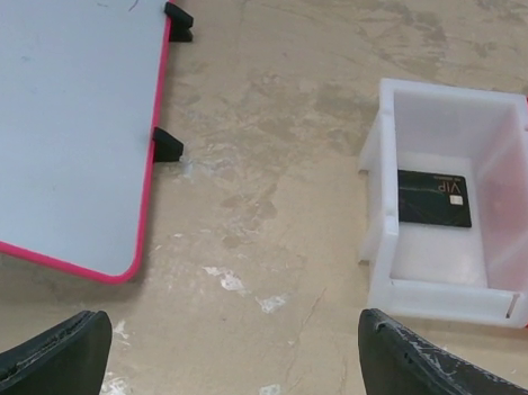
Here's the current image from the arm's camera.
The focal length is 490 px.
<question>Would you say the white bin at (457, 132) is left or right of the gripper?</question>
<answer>right</answer>
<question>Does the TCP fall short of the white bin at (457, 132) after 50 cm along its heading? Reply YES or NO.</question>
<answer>NO</answer>
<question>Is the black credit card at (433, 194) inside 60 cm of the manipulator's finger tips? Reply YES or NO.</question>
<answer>YES</answer>
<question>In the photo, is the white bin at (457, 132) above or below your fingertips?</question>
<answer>above</answer>
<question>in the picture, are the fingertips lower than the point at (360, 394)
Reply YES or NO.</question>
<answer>NO</answer>
